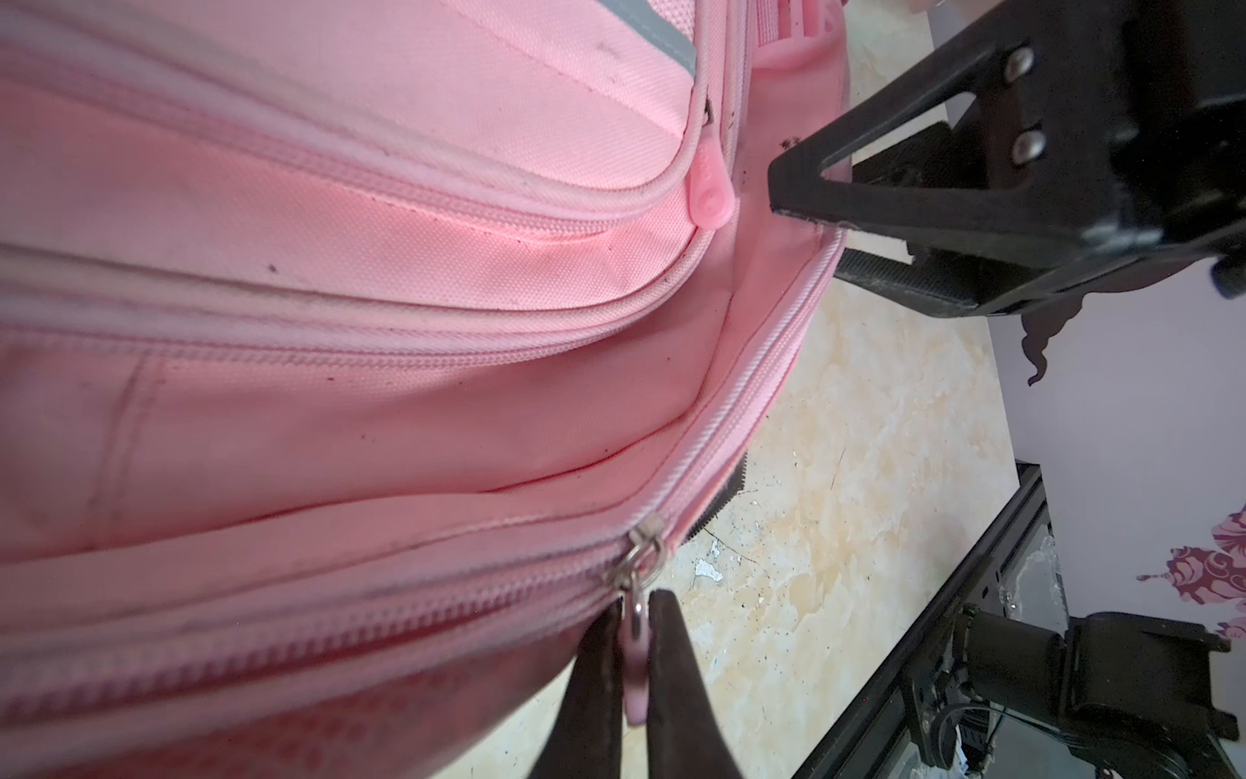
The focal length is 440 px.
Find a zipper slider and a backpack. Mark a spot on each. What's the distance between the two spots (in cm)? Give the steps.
Zipper slider: at (711, 193), depth ≈ 14.5 cm
Backpack: at (413, 287), depth ≈ 8.8 cm
Gap across the image ≈ 8.2 cm
Depth gap = 14.5 − 8.8 = 5.7 cm
Distance = √(gap across the image² + depth gap²) = √(8.2² + 5.7²) = 10.0 cm
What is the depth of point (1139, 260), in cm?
10.5
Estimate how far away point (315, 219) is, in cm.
7.8
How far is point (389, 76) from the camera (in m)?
0.081
